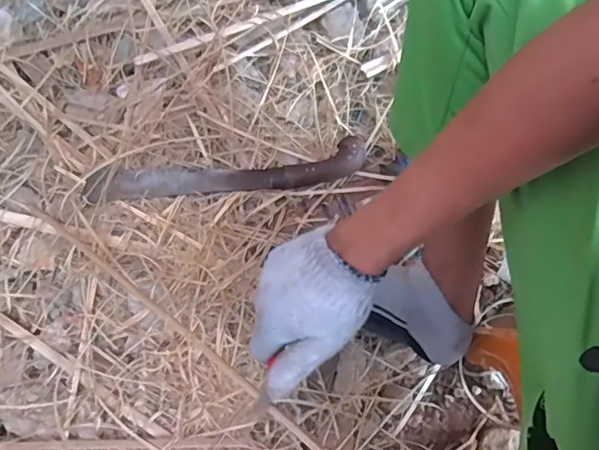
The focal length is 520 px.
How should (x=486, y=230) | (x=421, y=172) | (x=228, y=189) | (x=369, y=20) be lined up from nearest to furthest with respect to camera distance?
(x=421, y=172), (x=486, y=230), (x=228, y=189), (x=369, y=20)

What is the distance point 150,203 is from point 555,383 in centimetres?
55.8

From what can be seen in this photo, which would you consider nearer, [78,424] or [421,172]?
[421,172]

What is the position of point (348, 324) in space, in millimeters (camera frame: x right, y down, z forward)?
(40, 82, 428)

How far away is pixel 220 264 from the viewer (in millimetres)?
728

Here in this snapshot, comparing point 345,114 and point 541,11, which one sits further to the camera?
point 345,114

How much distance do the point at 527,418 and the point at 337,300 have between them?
17.3cm

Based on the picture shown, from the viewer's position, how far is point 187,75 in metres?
0.796

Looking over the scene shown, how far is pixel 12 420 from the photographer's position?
694 millimetres

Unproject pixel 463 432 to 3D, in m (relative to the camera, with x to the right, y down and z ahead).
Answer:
(0.215, 0.272, 0.684)

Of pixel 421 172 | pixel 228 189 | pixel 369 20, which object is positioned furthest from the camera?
pixel 369 20

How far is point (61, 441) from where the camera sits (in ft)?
2.210

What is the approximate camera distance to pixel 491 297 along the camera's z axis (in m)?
0.727

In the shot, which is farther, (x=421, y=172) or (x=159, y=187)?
(x=159, y=187)

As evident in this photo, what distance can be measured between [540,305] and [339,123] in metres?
0.450

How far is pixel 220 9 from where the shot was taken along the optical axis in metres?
0.830

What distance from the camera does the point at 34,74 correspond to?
825mm

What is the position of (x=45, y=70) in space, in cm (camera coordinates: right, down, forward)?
(-40.0, -24.4, 82.3)

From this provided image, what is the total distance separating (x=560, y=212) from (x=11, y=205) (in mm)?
723

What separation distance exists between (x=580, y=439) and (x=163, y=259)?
1.747ft

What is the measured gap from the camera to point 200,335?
698 millimetres

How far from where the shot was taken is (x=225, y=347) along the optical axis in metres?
0.699

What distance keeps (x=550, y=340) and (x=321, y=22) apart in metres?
0.605
